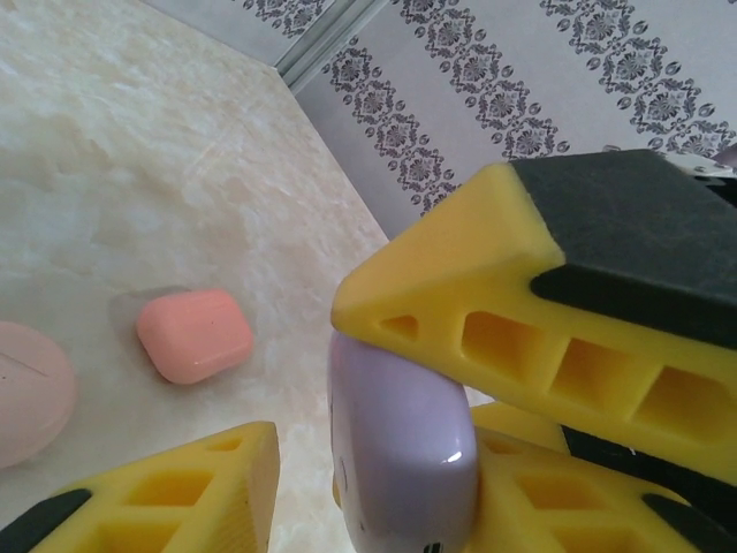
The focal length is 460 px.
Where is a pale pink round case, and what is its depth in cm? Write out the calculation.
Position in the image: (37, 373)
Edge pixels: (38, 332), (38, 451)
Apparent size = 451 - 332 = 119 px
Actual size ~ 4.1 cm
Depth = focal length * actual size / apparent size = 460 * 4.1 / 119 = 15.8 cm
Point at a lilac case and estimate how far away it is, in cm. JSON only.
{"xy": [403, 438], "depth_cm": 6.6}
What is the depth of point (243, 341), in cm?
24.0
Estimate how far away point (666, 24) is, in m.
0.498
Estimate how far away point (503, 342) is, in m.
0.068
